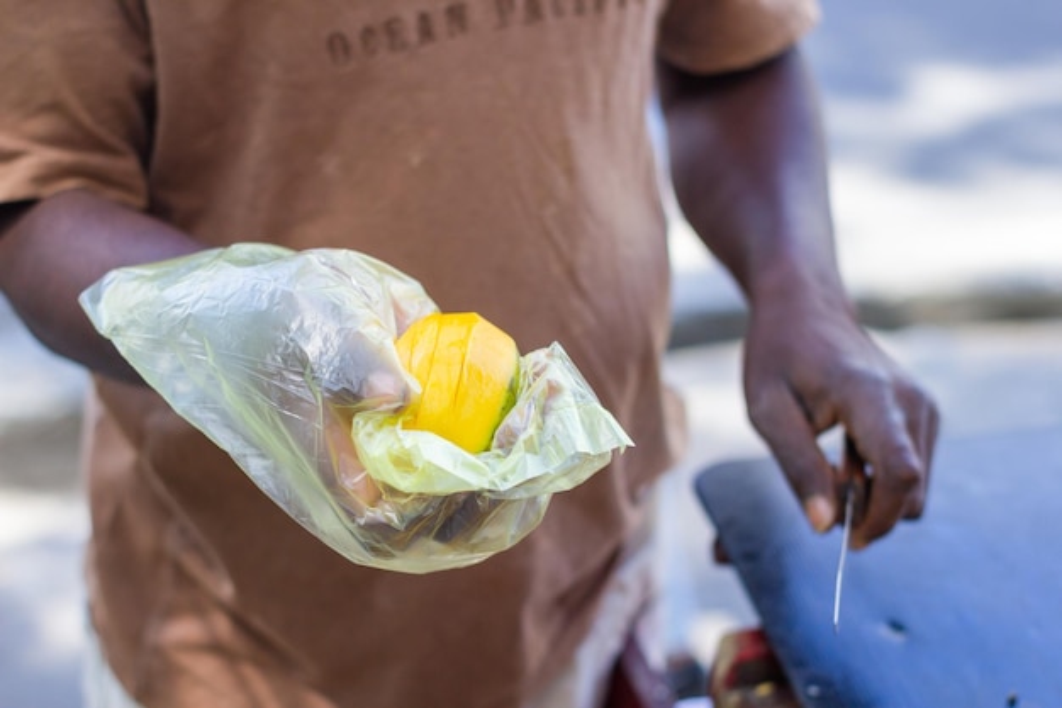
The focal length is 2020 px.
> Say which is nearer to the lens: the peeled fruit near (460, 377) or the knife near (842, 556).
the peeled fruit
> What distance is the crumpled plastic bag near (341, 401) from the camera at?
~1071 millimeters
